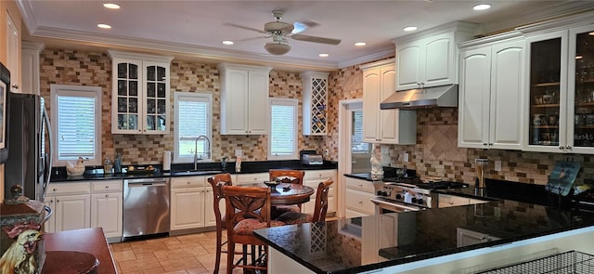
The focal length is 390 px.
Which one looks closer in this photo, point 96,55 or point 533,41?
point 533,41

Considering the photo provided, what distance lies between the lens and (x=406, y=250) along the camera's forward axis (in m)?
1.71

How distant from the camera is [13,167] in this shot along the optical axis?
3016 mm

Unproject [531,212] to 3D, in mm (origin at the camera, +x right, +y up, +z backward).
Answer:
(1594, -511, -2686)

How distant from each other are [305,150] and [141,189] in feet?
9.69

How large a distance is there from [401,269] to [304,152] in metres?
5.35

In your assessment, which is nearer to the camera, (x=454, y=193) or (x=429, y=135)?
(x=454, y=193)

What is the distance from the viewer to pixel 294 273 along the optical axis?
1.70 metres

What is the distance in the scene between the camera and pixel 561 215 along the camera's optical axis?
2559mm

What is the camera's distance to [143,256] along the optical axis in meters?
4.58

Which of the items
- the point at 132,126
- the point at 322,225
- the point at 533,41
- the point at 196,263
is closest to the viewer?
the point at 322,225

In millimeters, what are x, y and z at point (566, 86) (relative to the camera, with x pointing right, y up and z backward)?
(2219, 412, -3250)

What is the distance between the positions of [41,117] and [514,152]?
4408 millimetres

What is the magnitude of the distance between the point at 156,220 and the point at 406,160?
3478 millimetres

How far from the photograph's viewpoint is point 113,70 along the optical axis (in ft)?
17.0

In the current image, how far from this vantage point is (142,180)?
5.17 metres

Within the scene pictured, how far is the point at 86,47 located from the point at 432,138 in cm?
457

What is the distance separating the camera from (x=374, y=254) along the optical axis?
166 centimetres

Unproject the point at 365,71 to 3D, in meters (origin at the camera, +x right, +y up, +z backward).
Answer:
(0.96, 0.93, -5.59)

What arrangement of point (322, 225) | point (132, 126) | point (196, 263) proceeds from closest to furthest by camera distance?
point (322, 225) → point (196, 263) → point (132, 126)

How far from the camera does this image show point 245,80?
612 centimetres

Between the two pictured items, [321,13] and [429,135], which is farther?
[429,135]

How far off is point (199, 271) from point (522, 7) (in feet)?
13.4
